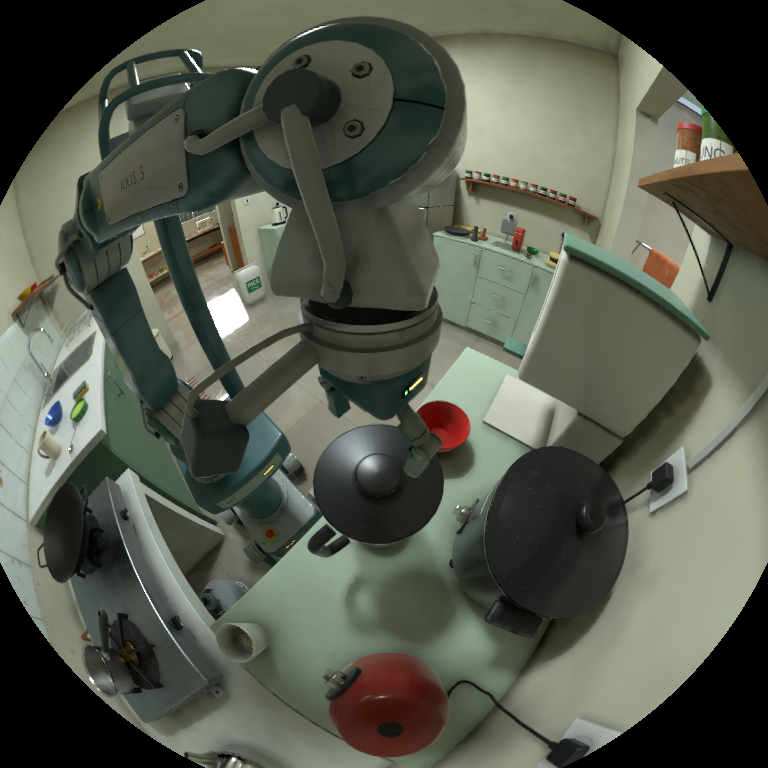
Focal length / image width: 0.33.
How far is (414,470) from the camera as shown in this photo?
169 mm

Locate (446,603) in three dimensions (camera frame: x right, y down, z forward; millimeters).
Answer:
(106, 373, 312)

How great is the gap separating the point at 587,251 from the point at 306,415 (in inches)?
65.28

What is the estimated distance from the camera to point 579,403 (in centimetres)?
37.6

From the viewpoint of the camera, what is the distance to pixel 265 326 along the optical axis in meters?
2.39

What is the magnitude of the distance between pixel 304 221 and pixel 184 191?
0.07 metres

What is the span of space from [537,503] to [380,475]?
192mm

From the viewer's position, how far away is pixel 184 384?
396 millimetres

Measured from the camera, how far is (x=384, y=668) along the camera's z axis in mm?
185

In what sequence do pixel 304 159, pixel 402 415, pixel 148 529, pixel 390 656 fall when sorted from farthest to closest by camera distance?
pixel 148 529 → pixel 390 656 → pixel 402 415 → pixel 304 159

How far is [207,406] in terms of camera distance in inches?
3.27

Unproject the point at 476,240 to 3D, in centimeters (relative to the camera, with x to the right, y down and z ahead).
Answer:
(73.5, -114.0, 171.6)

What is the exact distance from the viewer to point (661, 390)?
0.24 metres

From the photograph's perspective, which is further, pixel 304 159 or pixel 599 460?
pixel 599 460

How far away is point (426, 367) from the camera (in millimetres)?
132

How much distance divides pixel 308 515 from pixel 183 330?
3.01m

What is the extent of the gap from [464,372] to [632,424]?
463mm

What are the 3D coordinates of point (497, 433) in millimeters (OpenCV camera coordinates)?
(267, 117, 553)

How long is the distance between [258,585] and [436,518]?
35.9 centimetres

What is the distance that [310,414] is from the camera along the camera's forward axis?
5.401 feet

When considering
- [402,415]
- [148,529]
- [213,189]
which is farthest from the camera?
[148,529]

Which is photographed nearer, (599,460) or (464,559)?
(464,559)
